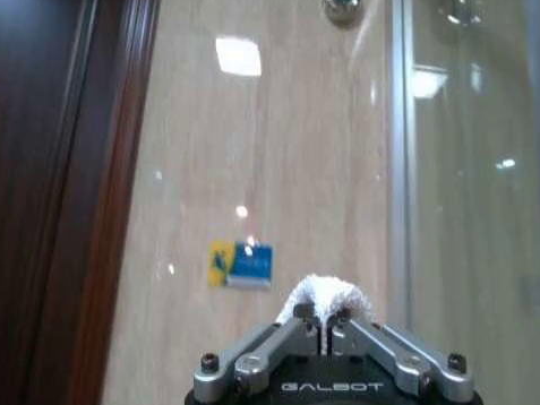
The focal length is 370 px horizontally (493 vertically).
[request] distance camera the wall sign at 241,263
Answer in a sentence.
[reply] The range from the camera to the wall sign at 241,263 is 27.1 in.
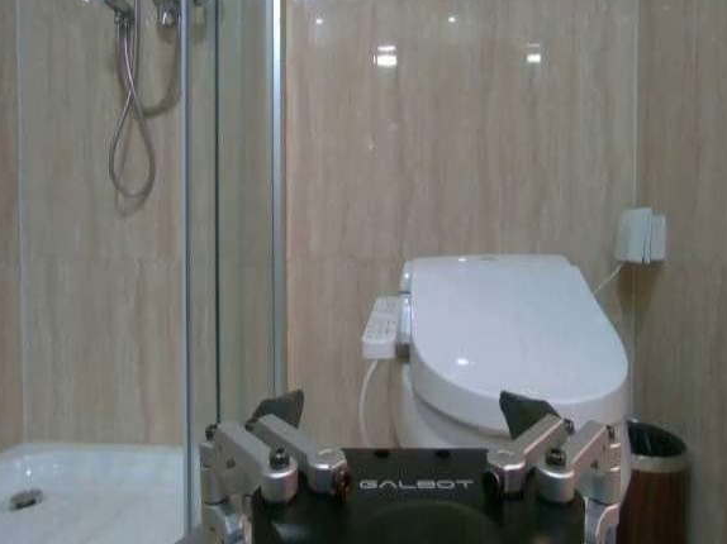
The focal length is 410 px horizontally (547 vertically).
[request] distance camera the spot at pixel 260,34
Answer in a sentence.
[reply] The range from the camera to the spot at pixel 260,34 is 47.2 in.
